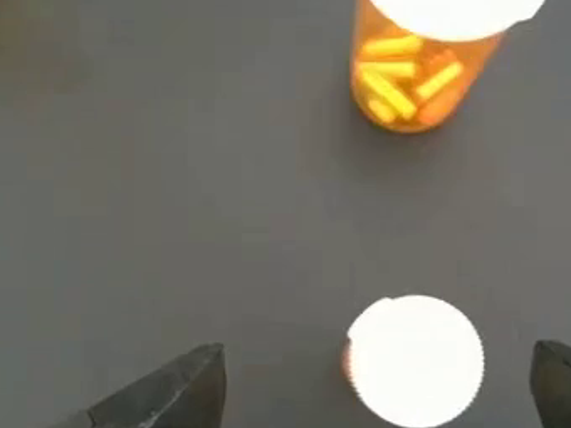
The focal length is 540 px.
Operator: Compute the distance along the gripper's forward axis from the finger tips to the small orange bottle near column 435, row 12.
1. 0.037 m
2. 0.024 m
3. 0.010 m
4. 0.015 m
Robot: 1
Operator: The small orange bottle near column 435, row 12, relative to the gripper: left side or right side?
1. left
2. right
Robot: 2
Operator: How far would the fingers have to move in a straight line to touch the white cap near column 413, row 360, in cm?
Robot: 0.7 cm
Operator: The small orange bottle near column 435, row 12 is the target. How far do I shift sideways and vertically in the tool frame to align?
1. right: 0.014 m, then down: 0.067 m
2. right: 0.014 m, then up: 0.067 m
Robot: 2
